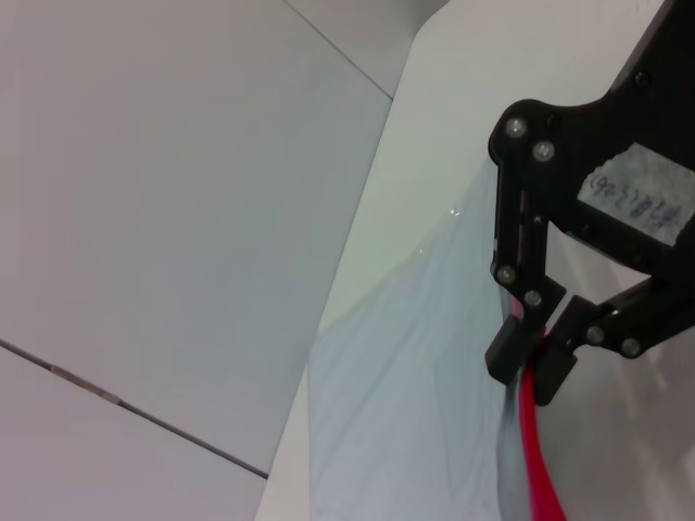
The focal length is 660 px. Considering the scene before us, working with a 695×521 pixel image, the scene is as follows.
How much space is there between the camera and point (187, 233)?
0.44 meters

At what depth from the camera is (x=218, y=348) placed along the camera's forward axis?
1.445ft

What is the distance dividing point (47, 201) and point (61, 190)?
0.01m

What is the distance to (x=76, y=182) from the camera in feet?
1.34

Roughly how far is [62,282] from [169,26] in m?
0.20

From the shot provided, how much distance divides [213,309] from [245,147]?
0.12 metres

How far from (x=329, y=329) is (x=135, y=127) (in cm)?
19.0

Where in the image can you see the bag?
(402, 413)

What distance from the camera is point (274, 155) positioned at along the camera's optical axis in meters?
0.50

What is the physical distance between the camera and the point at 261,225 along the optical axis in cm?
47.9

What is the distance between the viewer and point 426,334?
1.220 ft

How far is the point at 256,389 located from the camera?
45.0 centimetres

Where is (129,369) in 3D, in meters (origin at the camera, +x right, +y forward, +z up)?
(-0.128, 0.404, -0.065)

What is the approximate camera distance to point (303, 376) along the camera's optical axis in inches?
18.54

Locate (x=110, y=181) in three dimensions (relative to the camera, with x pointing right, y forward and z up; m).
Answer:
(-0.145, 0.421, 0.052)

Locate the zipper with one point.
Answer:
[532,435]
